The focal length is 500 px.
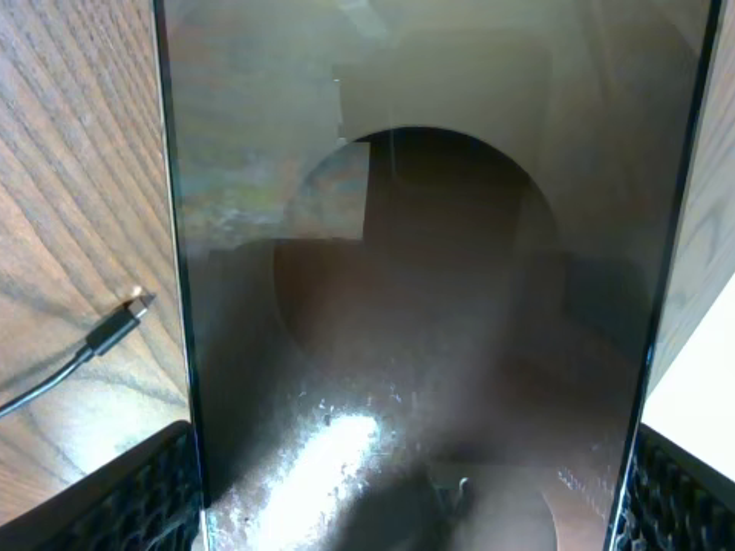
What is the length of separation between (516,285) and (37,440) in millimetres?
307

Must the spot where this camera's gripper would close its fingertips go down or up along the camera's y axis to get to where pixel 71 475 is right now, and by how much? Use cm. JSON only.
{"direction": "down", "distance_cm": 9.1}

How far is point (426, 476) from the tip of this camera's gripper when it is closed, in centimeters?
0.7

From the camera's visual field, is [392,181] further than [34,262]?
No

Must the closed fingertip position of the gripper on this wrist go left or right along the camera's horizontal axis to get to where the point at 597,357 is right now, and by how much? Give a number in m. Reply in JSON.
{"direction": "right", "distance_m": 0.031}

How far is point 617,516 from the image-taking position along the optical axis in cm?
8.9

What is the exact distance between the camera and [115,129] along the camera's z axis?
180 millimetres

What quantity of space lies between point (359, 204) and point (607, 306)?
43 mm

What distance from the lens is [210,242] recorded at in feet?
0.26

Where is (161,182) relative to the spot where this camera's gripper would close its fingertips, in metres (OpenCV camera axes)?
(-0.087, -0.070, 0.107)

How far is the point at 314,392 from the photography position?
0.09 meters

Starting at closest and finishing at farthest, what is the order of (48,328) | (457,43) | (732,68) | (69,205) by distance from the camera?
1. (457,43)
2. (69,205)
3. (48,328)
4. (732,68)

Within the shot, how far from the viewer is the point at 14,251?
0.20 m

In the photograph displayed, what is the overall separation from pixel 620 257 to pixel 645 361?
1.9cm

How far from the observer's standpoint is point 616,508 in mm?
89

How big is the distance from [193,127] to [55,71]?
0.392ft

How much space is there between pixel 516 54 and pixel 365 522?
85mm

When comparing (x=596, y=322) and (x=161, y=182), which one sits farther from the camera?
(x=161, y=182)

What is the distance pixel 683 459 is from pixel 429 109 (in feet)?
0.22

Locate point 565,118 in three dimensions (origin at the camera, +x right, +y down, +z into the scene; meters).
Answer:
(0.029, -0.023, 0.070)

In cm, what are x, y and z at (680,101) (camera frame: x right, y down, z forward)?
(4.5, -2.5, 6.7)

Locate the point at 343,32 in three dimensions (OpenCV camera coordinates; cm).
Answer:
(-0.3, -3.4, 6.9)

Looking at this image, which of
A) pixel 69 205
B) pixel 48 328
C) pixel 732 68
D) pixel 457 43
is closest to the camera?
pixel 457 43

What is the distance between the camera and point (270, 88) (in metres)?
0.07

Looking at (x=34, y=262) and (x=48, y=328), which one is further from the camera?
(x=48, y=328)

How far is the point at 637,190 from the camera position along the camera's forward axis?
0.235ft

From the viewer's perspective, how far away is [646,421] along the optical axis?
32.90 inches
